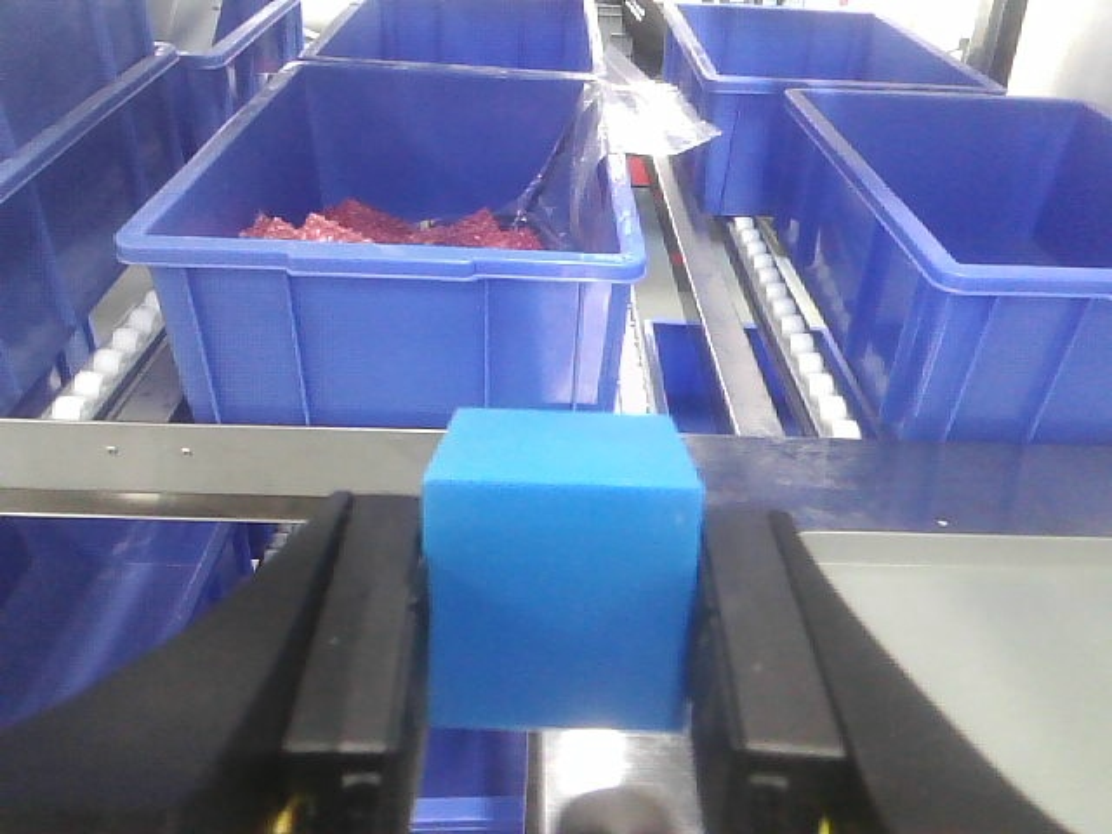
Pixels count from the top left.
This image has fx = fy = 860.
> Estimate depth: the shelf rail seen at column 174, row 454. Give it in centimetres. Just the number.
65
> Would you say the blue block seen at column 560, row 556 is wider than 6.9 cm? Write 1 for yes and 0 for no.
0
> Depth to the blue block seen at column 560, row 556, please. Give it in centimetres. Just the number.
11
